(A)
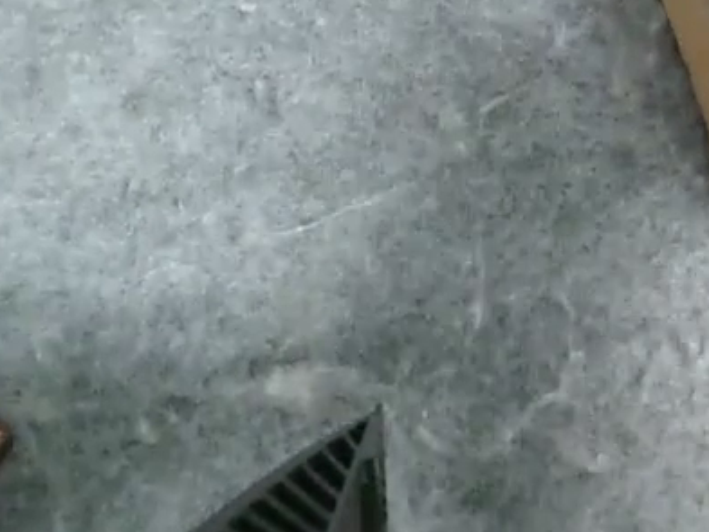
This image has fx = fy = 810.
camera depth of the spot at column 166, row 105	218 millimetres.
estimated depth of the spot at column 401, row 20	231 millimetres.
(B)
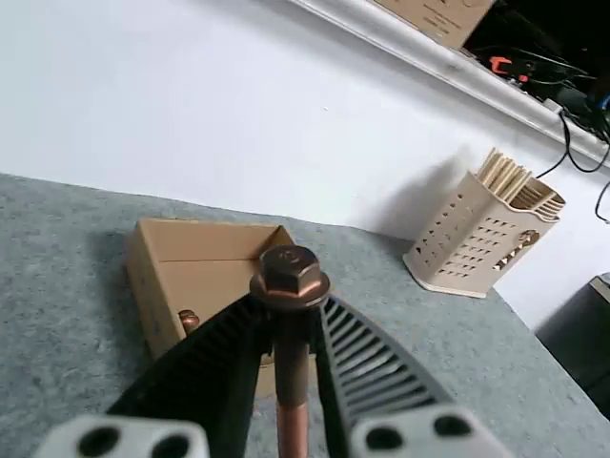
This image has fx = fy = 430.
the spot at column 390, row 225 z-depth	657 millimetres.
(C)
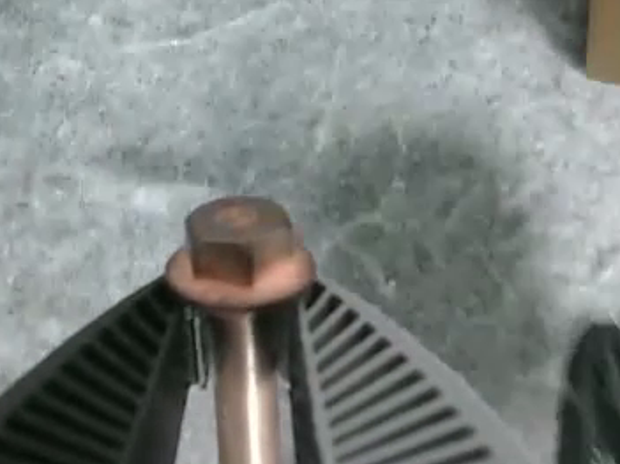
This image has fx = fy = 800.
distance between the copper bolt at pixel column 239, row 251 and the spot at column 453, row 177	137 millimetres.
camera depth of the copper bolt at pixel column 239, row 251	108 millimetres.
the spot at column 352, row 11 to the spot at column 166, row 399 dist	142 millimetres.
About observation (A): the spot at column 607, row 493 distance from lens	187 millimetres.
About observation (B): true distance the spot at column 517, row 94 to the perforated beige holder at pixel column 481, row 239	181 millimetres.
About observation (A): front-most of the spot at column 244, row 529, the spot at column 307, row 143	The spot at column 244, row 529.
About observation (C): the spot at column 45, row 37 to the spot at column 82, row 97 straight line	19 millimetres.
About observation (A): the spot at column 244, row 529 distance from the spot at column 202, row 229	116 millimetres.
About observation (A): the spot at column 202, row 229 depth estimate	207 millimetres.
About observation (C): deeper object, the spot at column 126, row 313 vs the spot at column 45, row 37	The spot at column 45, row 37.
